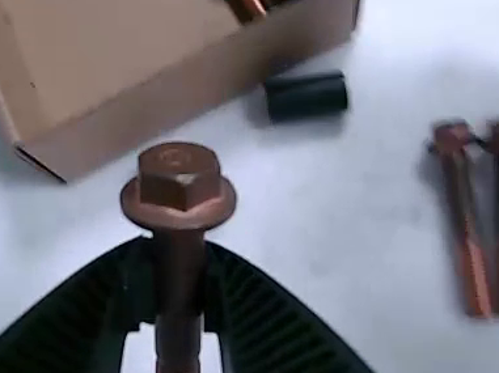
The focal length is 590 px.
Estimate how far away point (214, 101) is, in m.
0.280
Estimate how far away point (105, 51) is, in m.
0.312
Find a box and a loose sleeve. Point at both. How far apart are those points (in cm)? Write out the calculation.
Box: at (176, 88), depth ≈ 26.1 cm
Loose sleeve: at (304, 96), depth ≈ 26.4 cm
Offset across the image ≈ 5.7 cm
Depth offset = 26.4 - 26.1 = 0.3 cm
Total distance = √(offset across the image² + depth offset²) = √(5.7² + 0.3²) = 5.7 cm
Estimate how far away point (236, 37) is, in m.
0.249
